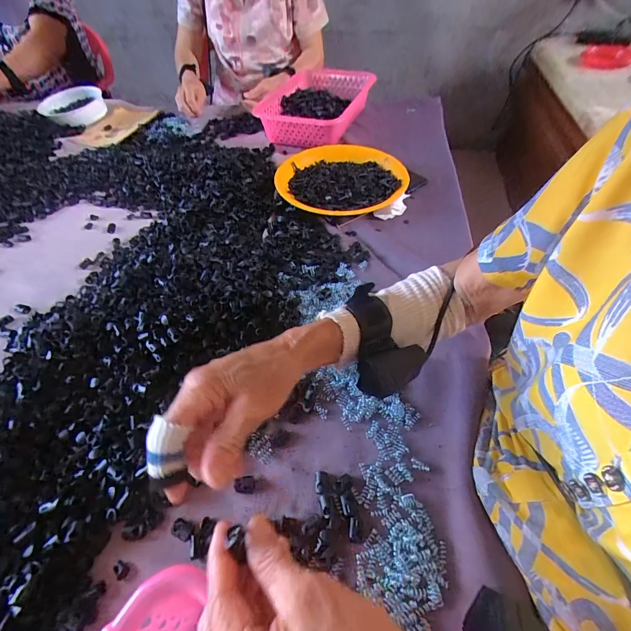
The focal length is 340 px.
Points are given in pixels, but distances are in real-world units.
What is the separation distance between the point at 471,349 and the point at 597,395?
197mm

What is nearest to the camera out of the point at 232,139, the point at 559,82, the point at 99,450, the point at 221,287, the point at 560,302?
the point at 560,302

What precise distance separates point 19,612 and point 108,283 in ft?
1.17

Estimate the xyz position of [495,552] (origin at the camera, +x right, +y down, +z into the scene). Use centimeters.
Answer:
(15.7, 20.7, 29.3)

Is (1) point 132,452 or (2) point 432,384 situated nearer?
(1) point 132,452

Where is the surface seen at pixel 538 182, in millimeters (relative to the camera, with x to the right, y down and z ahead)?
(824, -490, 1240)

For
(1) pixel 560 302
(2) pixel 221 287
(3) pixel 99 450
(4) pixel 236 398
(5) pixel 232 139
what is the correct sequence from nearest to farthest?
(4) pixel 236 398, (1) pixel 560 302, (3) pixel 99 450, (2) pixel 221 287, (5) pixel 232 139

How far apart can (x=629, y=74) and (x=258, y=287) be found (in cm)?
144.8

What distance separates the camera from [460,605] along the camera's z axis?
27.4 cm

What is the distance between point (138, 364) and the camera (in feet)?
1.30

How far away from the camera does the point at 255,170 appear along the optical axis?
0.69 metres

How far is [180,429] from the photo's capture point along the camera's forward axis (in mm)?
209

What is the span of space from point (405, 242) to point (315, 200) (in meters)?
0.18

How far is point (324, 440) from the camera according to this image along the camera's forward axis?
14.46 inches

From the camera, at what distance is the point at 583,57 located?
1.12 metres

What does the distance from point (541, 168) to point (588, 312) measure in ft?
4.19

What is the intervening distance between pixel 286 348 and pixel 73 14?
1427 mm

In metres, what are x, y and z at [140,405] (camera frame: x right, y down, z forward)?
(-0.196, 0.101, 0.376)

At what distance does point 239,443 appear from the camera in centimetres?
21.5

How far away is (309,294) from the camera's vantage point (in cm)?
48.7

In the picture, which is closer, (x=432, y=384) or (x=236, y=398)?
(x=236, y=398)

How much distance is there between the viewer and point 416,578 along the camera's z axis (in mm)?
283
